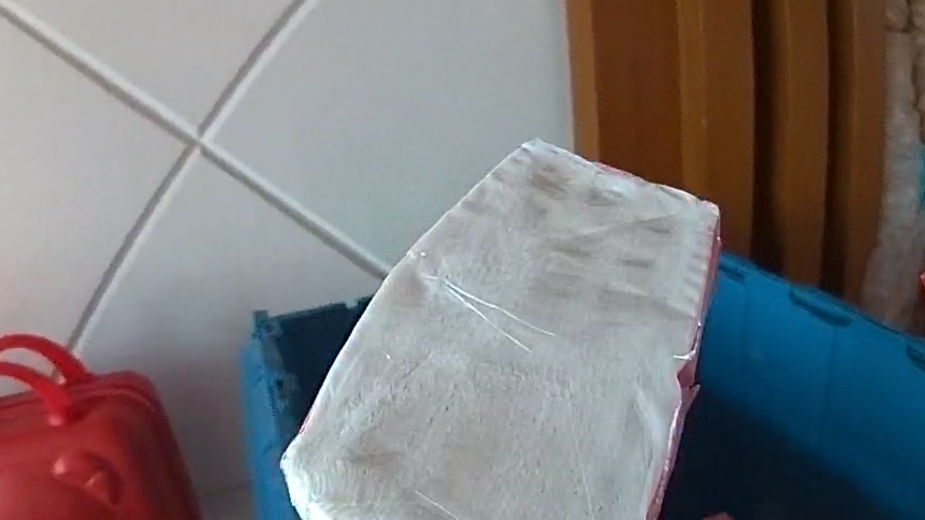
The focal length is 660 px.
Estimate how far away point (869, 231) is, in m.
0.875
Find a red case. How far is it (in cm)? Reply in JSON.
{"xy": [62, 484], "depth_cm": 50.6}
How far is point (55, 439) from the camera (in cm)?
50.7
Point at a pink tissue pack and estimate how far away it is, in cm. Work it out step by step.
Location: (480, 460)
Edge pixels: (354, 332), (660, 500)
Apparent size = √((660 − 354)² + (500 − 332)²) = 349 px
Actual size ≈ 5.1 cm
Depth = focal length × actual size ÷ apparent size = 660 × 5.1 ÷ 349 = 9.6 cm
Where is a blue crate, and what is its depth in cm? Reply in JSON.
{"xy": [826, 425], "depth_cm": 45.3}
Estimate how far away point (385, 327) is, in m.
0.100
